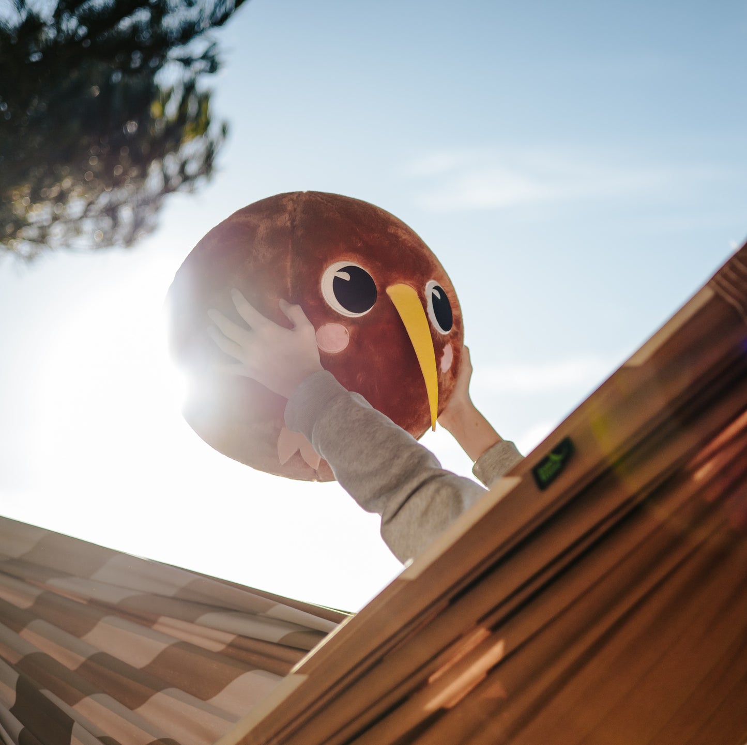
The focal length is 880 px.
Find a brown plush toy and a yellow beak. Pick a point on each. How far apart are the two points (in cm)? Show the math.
Brown plush toy: pixel (344, 306), depth: about 104.9 cm
Yellow beak: pixel (417, 340), depth: about 107.0 cm
Gap across the image: about 9.7 cm
Depth gap = 107.0 - 104.9 = 2.1 cm
Straight-line distance = sqrt(gap across the image^2 + depth gap^2) = sqrt(9.7^2 + 2.1^2) = 9.9 cm
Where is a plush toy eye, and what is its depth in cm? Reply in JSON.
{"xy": [349, 289], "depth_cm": 105.5}
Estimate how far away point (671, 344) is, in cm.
68.3
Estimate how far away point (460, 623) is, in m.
0.717
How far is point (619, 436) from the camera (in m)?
0.691
